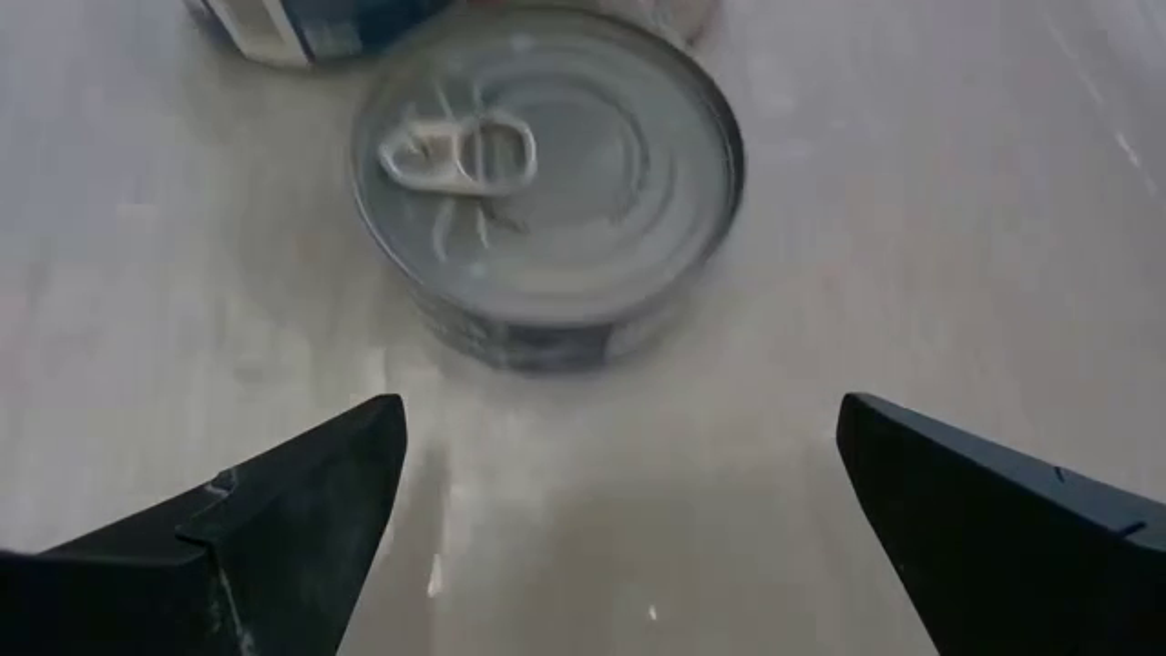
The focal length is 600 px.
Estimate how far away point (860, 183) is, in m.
0.176
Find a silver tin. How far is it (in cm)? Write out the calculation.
Pixel: (625, 234)
Edge pixels: (371, 98), (703, 264)
Apparent size = √((703 − 371)² + (264 − 98)²) = 371 px
Real size ≈ 8.0 cm
Depth = focal length × real size / apparent size = 600 × 8.0 / 371 = 12.9 cm
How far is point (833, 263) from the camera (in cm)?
16.5
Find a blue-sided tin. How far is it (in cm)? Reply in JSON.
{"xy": [288, 33], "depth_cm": 15.8}
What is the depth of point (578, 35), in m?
0.136
